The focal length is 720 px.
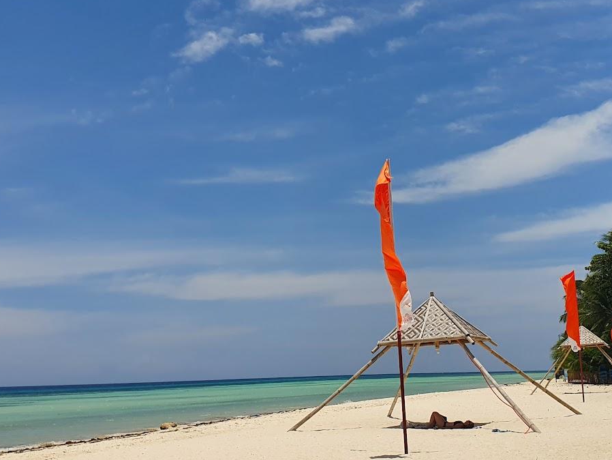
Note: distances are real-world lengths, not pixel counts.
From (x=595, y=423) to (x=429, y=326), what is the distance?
3.85m

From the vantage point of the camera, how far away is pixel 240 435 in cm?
1735

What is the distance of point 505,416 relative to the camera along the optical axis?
17765mm

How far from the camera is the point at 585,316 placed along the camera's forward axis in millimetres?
38998

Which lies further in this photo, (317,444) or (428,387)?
(428,387)

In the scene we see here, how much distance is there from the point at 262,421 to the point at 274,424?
11.7 ft

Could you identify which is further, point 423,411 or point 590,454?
point 423,411

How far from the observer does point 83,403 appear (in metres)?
57.5

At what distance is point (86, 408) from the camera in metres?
46.7

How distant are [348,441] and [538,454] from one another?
4.20m

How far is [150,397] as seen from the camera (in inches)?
2589

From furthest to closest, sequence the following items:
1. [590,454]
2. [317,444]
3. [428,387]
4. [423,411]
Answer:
[428,387] > [423,411] > [317,444] > [590,454]

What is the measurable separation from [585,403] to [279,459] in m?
13.2

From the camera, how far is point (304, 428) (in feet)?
57.8

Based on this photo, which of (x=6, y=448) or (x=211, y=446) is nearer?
(x=211, y=446)

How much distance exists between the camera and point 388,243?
10.5 metres

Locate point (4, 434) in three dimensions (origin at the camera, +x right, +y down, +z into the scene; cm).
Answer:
(-1091, 739, 2703)

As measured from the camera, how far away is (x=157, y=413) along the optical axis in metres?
36.8

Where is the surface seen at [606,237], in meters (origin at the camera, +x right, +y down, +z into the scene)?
(17.07, 0.44, 39.59)

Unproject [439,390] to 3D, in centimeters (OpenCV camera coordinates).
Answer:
(939, 1121, 5002)

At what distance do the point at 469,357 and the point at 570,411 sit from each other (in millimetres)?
5293

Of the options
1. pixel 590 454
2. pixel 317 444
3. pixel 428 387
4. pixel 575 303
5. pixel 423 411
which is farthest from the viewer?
pixel 428 387

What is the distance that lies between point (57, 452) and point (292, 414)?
11573 mm
